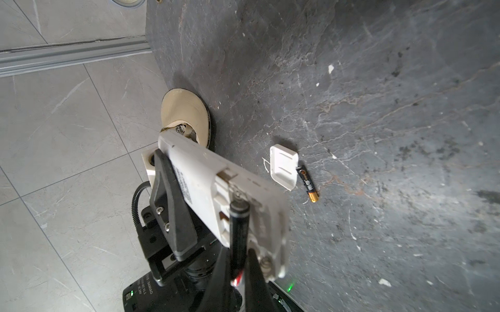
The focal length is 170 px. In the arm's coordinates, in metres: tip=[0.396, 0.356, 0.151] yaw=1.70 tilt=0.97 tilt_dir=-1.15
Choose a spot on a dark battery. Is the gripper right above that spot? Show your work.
Dark battery: pixel (239, 229)
Going straight down, the gripper lands at: (360, 155)
Gap right in the image ≈ 0.000 m
Gap up in the image ≈ 0.026 m, ignoring height (the point only appears below the landing spot because of the viewpoint)
Image right, in the arm's axes = (cos(yaw), sin(yaw)) = (cos(1.70), sin(1.70)) = (-0.129, 0.992)
Image up, in the arm's axes = (-sin(yaw), cos(yaw)) = (-0.992, -0.129)
Move = gap right × image right + gap up × image up = 0.000 × (-0.129, 0.992) + 0.026 × (-0.992, -0.129) = (-0.026, -0.003) m
Goal = tip + move = (0.396, 0.356) + (-0.026, -0.003) = (0.370, 0.353) m
Distance to move = √((-0.026)² + (-0.003)²) = 0.026 m
Lined up (within 0.02 m)? 0.026 ≥ 0.02, so no
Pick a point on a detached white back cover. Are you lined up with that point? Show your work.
Detached white back cover: pixel (283, 170)
Going straight down, the gripper lands at: (360, 155)
Gap right in the image ≈ -0.072 m
Gap up in the image ≈ -0.072 m
Image right, in the arm's axes = (cos(yaw), sin(yaw)) = (cos(1.70), sin(1.70)) = (-0.129, 0.992)
Image up, in the arm's axes = (-sin(yaw), cos(yaw)) = (-0.992, -0.129)
Move = gap right × image right + gap up × image up = -0.072 × (-0.129, 0.992) + (-0.072) × (-0.992, -0.129) = (0.081, -0.062) m
Goal = tip + move = (0.396, 0.356) + (0.081, -0.062) = (0.477, 0.294) m
Distance to move = √(0.081² + (-0.062)²) = 0.102 m
Lined up (within 0.02 m)? 0.102 ≥ 0.02, so no
